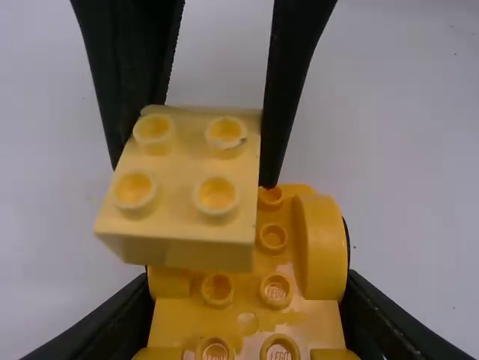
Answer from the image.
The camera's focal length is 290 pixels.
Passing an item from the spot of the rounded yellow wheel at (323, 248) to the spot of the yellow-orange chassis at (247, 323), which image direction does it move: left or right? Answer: left
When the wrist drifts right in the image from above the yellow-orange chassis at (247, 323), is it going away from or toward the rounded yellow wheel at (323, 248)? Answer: toward
